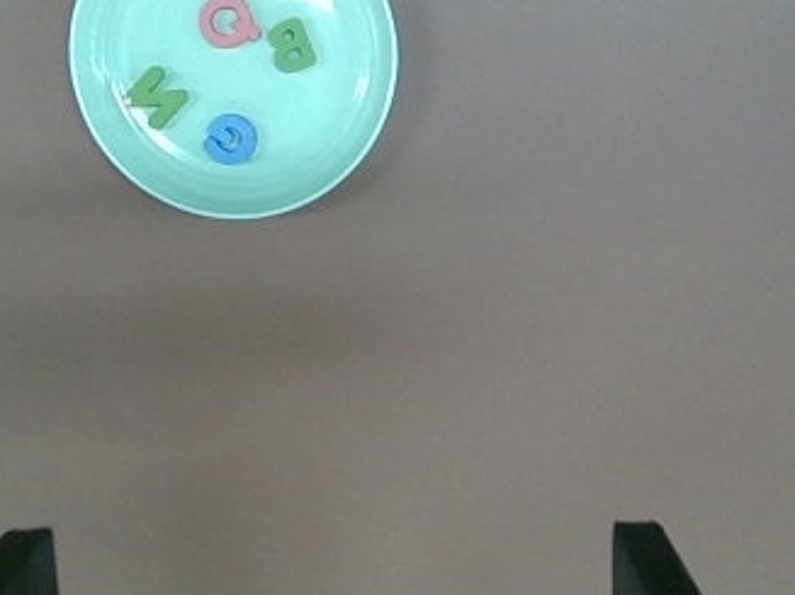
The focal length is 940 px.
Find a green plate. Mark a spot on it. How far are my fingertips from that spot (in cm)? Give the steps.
Where the fingertips would meet: at (334, 540), depth ≈ 16.4 cm
Green plate: at (232, 42), depth ≈ 58.8 cm
Ahead = object depth - fingertip depth = 58.8 - 16.4 = 42.4 cm
Right of the fingertips ≈ -9.2 cm
Down from the fingertips ≈ -15.7 cm
Straight-line distance = √(ahead² + right² + down²) = √(42.4² + (-9.2)² + (-15.7)²) = 46.1 cm
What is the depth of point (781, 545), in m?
0.646
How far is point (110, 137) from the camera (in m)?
0.581
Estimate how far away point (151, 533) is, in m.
0.650
